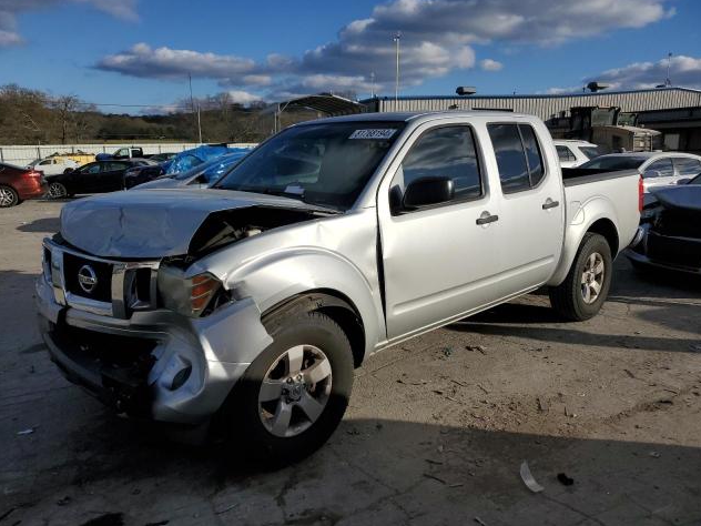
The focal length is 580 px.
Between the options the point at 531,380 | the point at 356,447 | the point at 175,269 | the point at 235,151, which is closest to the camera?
the point at 175,269

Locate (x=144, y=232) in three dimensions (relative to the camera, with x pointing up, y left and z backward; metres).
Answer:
(0.16, 1.05, -2.95)

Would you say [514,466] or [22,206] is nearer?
[514,466]

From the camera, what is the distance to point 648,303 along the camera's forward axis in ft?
20.8

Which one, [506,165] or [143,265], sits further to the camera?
[506,165]

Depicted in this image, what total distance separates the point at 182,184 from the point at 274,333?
3932 millimetres

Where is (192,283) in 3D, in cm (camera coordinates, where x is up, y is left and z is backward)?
(-10, 74, -273)

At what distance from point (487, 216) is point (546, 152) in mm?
1188

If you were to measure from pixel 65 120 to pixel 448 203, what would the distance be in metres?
74.4

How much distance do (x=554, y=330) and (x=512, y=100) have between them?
41706mm

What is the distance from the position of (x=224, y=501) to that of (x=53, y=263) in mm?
1632

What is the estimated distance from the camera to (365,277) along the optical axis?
344cm

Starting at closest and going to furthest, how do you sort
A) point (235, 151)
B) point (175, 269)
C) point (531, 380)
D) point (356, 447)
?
point (175, 269) → point (356, 447) → point (531, 380) → point (235, 151)

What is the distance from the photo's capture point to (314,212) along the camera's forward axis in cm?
339

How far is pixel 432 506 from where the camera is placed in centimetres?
282

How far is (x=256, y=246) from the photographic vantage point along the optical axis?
2.94 m

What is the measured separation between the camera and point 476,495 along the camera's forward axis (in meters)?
2.92

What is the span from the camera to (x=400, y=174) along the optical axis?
3749 millimetres

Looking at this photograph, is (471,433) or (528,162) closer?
(471,433)

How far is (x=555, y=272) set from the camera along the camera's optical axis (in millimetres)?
5098

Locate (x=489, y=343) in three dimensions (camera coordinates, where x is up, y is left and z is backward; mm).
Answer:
(-704, -1219, -5076)

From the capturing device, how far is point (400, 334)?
380 cm

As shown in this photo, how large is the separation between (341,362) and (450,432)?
0.87 metres
